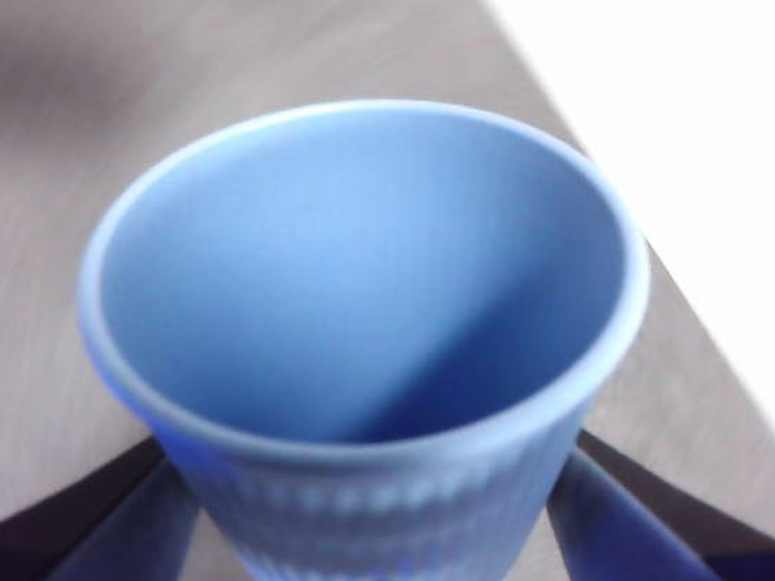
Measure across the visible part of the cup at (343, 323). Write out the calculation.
True span ≈ 7.6 cm
Opposite edges: (228, 537), (460, 107)
Span in pixels = √((460 - 228)² + (537 - 107)²) = 489 px
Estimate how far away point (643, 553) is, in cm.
8.9
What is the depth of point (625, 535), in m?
0.093
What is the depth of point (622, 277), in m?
0.077
